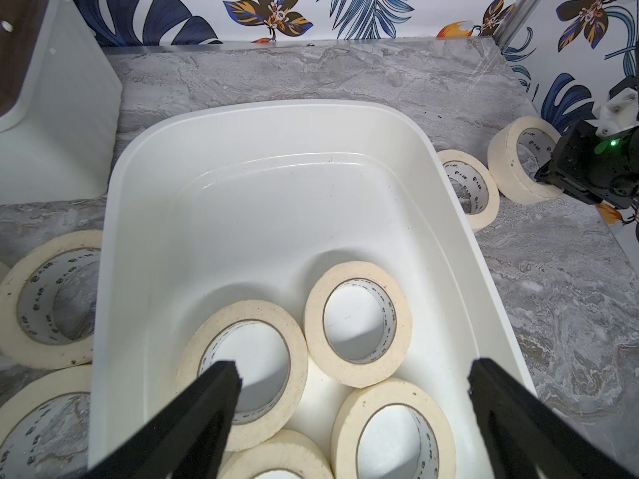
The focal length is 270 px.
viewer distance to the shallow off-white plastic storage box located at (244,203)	34 centimetres
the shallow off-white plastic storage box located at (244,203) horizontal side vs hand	left
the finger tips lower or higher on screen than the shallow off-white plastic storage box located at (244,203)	lower
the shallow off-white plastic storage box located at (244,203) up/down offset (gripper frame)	down by 4 centimetres
